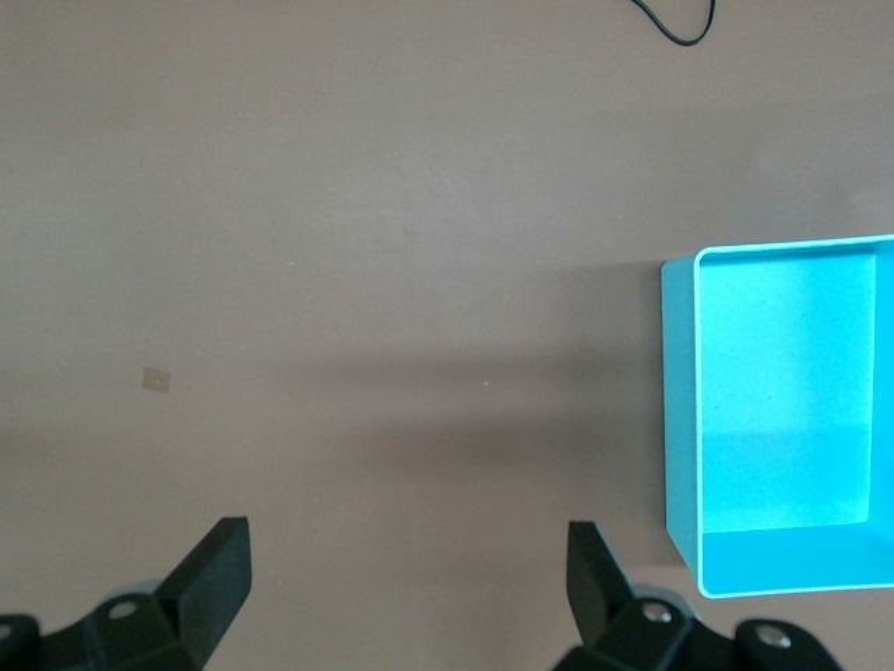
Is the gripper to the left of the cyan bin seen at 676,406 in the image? Yes
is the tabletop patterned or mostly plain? it's mostly plain, with just a few tiny specks and a small brownish square mark.
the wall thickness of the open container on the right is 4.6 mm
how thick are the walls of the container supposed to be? they're listed as 4.6 mm thick.
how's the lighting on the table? it's fairly dim and soft, with blurry shadows across the surface.
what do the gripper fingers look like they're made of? they look like black plastic or coated metal, held together with metal screws.
